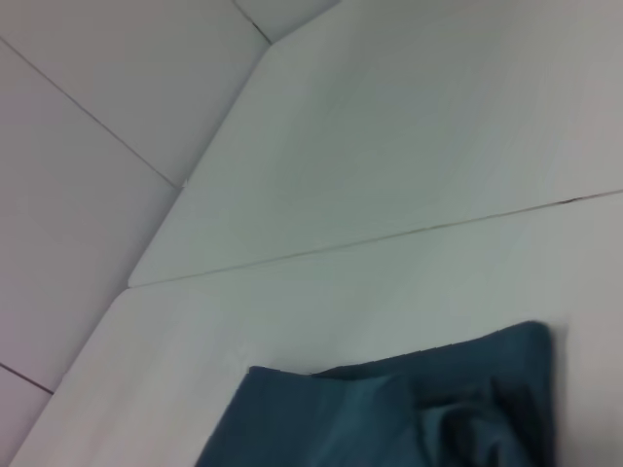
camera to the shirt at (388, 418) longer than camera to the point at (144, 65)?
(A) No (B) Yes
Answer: A
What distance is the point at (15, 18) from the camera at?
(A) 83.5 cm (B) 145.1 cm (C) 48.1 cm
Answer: A
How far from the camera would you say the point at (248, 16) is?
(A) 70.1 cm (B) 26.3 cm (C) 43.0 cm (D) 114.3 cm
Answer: D
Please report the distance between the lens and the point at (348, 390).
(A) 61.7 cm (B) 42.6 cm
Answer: B
